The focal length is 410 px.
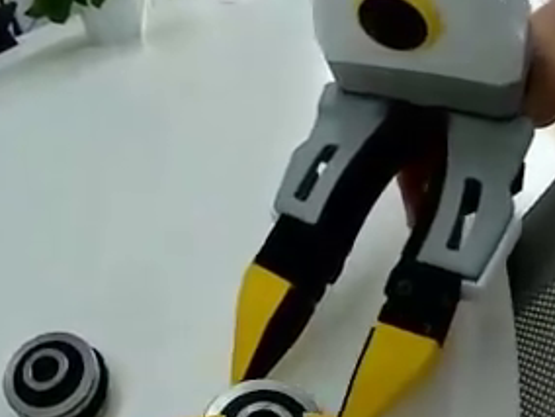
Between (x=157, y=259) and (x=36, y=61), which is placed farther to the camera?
(x=36, y=61)

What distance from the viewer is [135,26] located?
0.706m

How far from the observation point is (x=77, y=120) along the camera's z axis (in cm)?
38.1

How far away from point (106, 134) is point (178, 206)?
0.147 metres

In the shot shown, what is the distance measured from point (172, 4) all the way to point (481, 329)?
4.121 feet

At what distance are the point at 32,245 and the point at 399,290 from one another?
8.31 inches

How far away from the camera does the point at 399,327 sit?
0.121 meters

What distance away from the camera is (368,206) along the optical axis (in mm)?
173

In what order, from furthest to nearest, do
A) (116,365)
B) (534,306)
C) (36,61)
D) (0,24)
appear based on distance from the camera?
(0,24) > (36,61) > (534,306) > (116,365)

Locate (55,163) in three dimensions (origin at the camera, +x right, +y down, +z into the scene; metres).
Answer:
(-0.183, -0.039, 0.307)

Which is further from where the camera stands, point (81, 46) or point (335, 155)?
point (81, 46)

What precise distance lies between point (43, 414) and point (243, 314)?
0.084 m

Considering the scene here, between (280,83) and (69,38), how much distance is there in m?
0.658

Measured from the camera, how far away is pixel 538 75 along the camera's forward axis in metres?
0.162

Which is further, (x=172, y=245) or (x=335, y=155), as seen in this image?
(x=172, y=245)

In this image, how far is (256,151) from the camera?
0.310 m

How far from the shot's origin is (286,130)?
0.342 m

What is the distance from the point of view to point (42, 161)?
311 mm

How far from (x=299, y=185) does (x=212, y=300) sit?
2.80 inches

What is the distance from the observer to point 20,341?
163 mm

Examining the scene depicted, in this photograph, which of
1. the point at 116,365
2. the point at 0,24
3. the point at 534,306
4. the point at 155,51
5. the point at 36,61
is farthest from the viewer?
the point at 0,24

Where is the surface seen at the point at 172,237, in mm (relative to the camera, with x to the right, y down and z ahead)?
(-59, 16, 227)

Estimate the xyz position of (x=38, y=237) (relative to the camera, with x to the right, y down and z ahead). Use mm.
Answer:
(-149, 16, 227)
